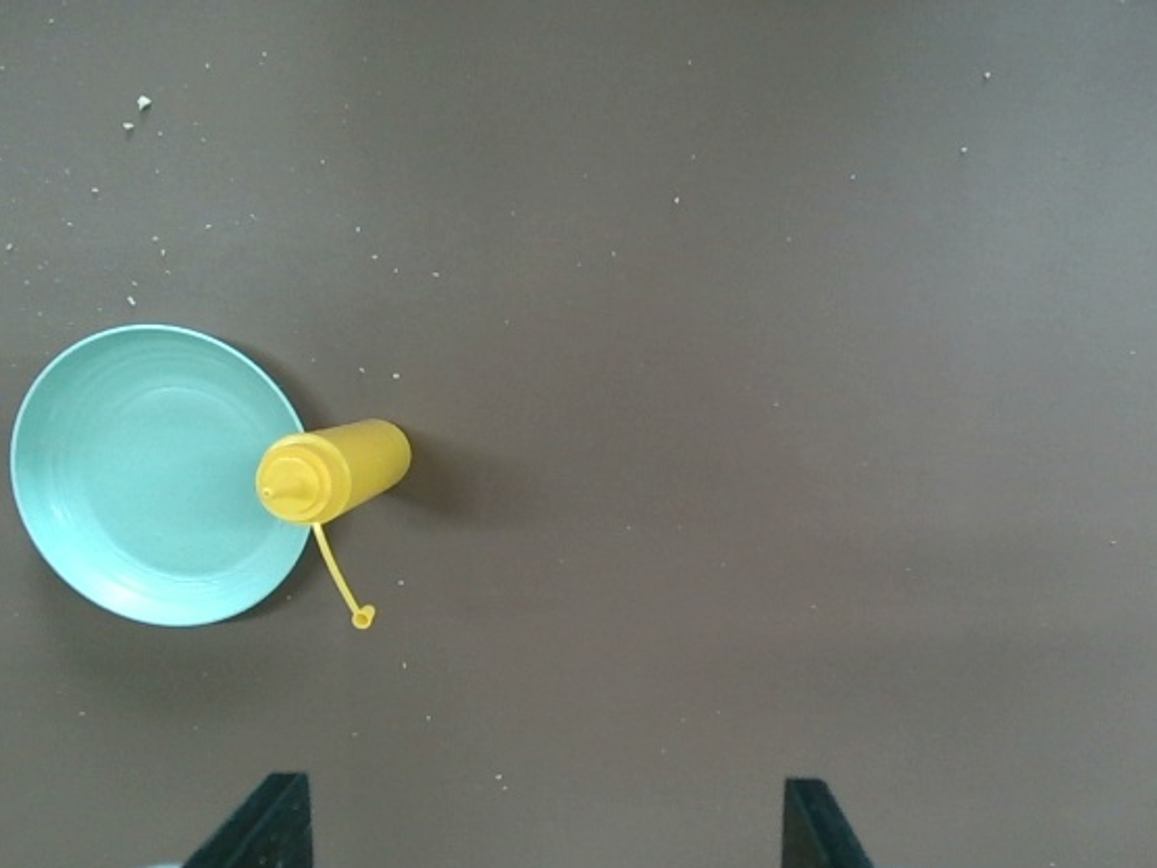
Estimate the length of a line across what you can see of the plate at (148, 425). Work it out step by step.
True size ≈ 19.8 cm
Edges: (148, 324), (166, 624)
Apparent size = √((166 - 148)² + (624 - 324)²) = 301 px
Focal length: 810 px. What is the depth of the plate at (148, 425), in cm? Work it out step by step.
Depth = focal length · true size / apparent size = 810 · 19.8 / 301 = 53.3 cm
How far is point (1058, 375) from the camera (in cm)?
53.6
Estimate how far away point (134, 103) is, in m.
0.504
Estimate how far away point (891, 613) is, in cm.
56.5
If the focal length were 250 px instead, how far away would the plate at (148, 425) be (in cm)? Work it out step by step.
Depth = focal length · true size / apparent size = 250 · 19.8 / 301 = 16.4 cm
